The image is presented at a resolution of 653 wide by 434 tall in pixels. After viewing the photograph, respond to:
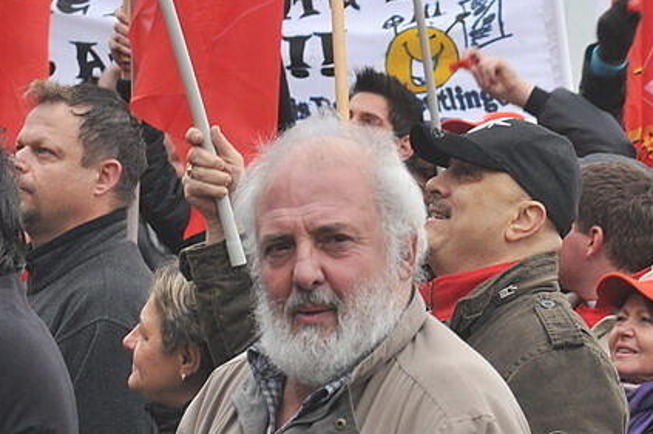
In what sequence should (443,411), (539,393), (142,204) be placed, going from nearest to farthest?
(443,411)
(539,393)
(142,204)

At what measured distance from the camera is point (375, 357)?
3570 mm

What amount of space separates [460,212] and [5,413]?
111 centimetres

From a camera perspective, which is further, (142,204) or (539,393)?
(142,204)

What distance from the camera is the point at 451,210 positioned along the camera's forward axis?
15.7 ft

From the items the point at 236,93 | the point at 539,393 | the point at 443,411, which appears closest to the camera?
the point at 443,411

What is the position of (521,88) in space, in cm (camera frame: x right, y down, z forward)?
(70, -46, 780)

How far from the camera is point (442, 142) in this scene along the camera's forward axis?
4.74 m

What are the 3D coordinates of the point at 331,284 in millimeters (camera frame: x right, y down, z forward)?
(8, 114, 3644)

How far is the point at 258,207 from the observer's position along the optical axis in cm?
379

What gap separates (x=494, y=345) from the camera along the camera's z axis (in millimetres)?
4497

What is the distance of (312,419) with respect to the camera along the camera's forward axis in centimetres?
357

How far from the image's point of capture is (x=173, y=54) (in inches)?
221

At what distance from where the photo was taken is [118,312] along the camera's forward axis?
19.2 ft

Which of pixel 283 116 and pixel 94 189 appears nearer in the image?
pixel 94 189

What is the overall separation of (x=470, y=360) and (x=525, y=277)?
1058mm

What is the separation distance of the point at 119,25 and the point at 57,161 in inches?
35.6

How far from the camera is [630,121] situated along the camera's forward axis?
9156 millimetres

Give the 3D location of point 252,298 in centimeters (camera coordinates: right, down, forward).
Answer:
(-16, 18, 481)

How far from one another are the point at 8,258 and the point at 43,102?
3.83 feet

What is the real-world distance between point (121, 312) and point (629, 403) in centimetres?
138

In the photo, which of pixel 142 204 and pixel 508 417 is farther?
pixel 142 204

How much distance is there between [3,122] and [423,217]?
280 centimetres
